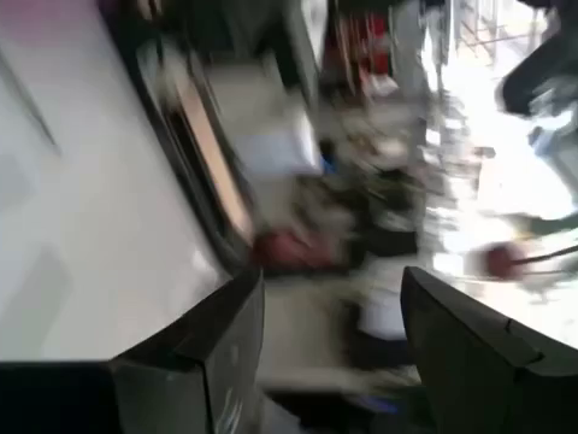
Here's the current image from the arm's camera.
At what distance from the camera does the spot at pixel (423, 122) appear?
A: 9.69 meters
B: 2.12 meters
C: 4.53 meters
C
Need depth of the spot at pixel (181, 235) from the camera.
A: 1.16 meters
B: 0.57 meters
B
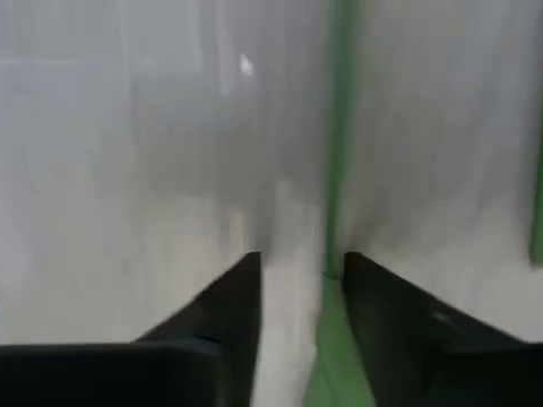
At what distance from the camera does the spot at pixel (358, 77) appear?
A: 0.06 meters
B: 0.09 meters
B
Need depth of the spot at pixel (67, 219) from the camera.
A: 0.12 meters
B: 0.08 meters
A
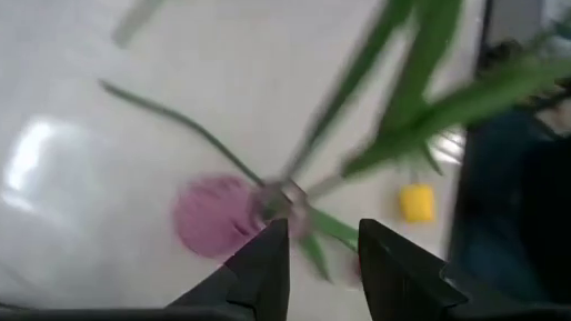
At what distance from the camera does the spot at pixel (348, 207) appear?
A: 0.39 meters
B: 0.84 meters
A
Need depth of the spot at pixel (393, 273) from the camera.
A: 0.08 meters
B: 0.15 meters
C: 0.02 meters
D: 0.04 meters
A
